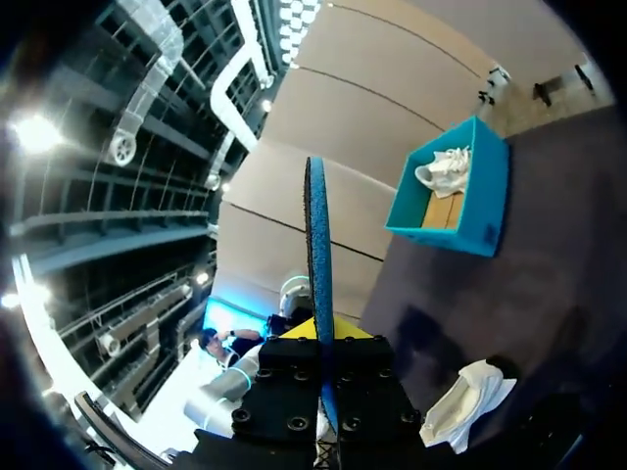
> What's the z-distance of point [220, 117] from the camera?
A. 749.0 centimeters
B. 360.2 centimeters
B
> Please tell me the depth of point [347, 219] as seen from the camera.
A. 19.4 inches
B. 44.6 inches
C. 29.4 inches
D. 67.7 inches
D
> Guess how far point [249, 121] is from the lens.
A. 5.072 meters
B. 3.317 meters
A
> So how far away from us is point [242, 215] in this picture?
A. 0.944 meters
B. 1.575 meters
B
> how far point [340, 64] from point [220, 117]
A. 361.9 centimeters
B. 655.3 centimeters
A
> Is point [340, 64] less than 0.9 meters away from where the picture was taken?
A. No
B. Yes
A
